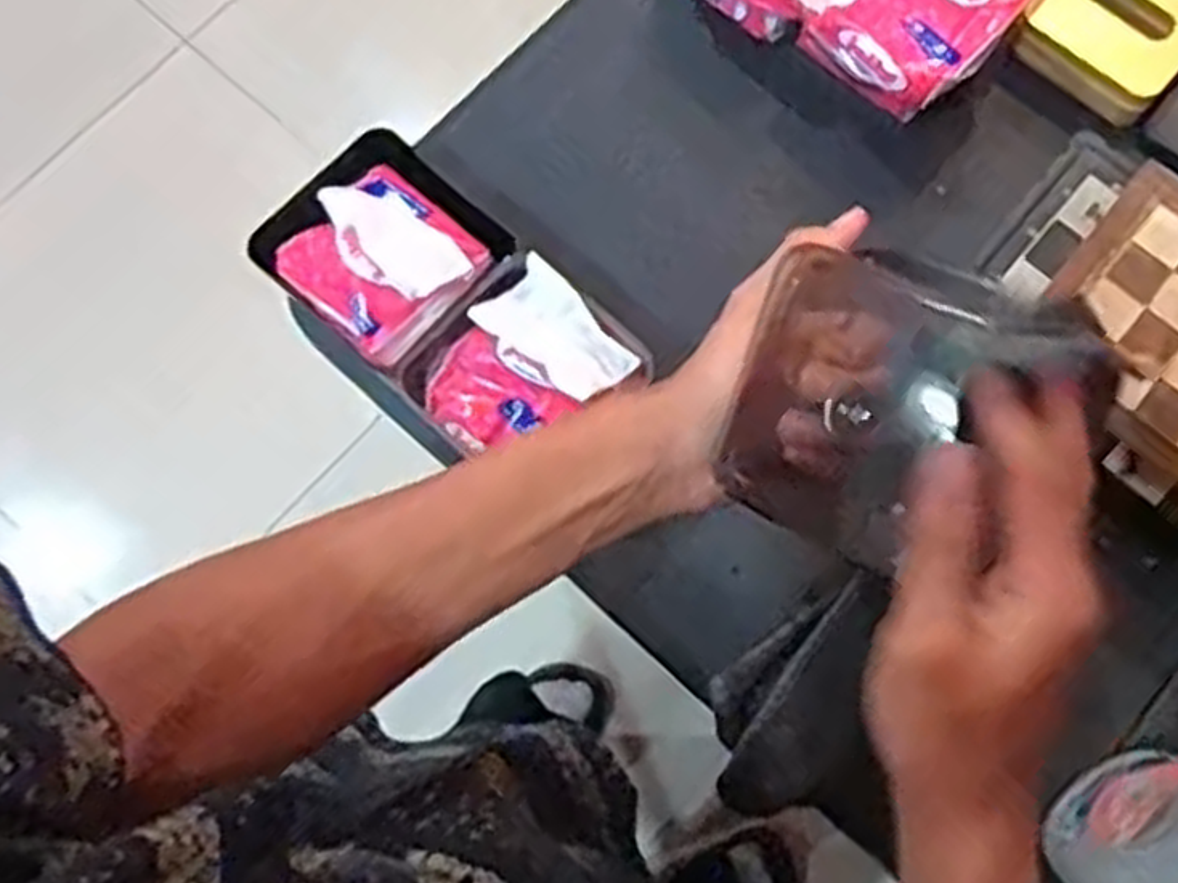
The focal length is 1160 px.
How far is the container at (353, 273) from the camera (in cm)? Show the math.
Endpoints: (309, 180), (459, 313)
True span ≈ 12.6 cm
Span in the image = √((459 − 309)² + (313 − 180)²) = 200 px
Distance from the camera = focal length × true span / span in the image = 1160 × 12.6 / 200 = 73.1 cm
